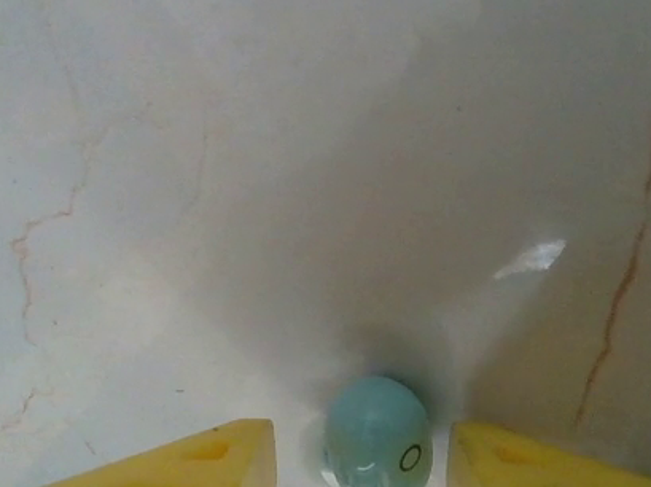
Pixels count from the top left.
Operator: From the camera, how far is the spot at (x=553, y=342), in centimeters?
Robot: about 7.8 cm
Operator: What is the distance between the camera and the spot at (x=491, y=298), in centimeters?
Robot: about 7.8 cm
Operator: Checking: how far is the spot at (x=350, y=253) from my camera right now, in centimeters?
Robot: about 8.5 cm
Operator: camera to the spot at (x=183, y=144) distance pls
I need it in centimeters.
Robot: about 8.7 cm
Operator: Compute the depth of the spot at (x=599, y=311) in camera coordinates. I need it in centimeters.
Robot: about 7.2 cm
Operator: Work out how far the spot at (x=183, y=144) is from the spot at (x=599, y=311). I need it in centimeters.
Robot: about 5.8 cm
